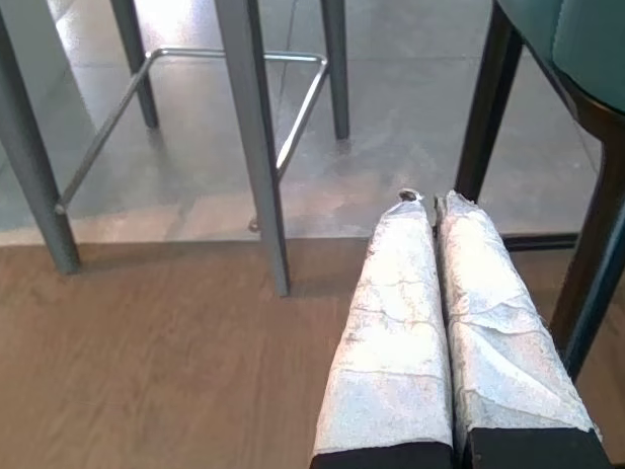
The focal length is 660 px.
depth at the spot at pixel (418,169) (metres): 1.22
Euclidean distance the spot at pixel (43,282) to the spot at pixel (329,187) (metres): 0.50
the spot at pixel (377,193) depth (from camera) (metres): 1.18
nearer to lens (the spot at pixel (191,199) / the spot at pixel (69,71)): spot at pixel (191,199)
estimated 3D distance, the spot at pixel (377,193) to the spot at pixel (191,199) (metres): 0.33
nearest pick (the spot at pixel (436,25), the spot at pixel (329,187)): spot at pixel (329,187)
